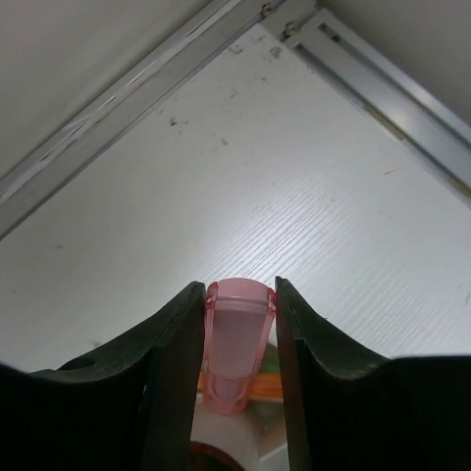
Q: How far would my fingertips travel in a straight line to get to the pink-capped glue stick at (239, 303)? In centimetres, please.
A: 0.6 cm
